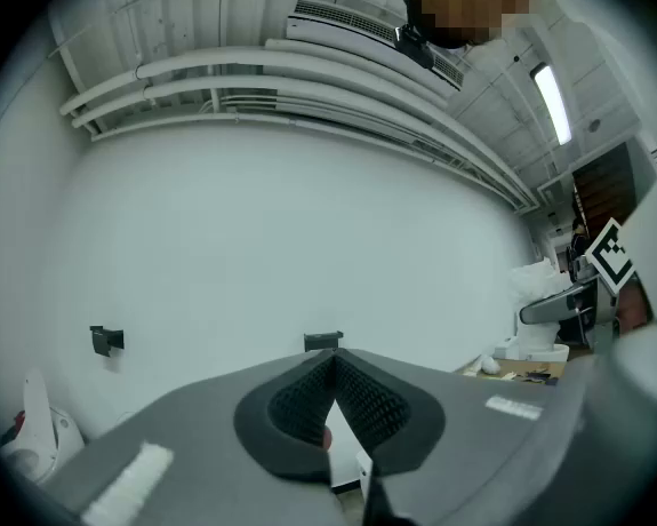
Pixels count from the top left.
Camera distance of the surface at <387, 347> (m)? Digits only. 0.902
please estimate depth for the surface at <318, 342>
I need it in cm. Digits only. 76.8
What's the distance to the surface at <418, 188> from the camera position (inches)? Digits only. 50.9
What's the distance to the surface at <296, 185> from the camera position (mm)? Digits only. 985
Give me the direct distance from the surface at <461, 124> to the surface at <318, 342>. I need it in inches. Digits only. 76.3
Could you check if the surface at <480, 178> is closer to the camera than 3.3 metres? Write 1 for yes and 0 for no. 1
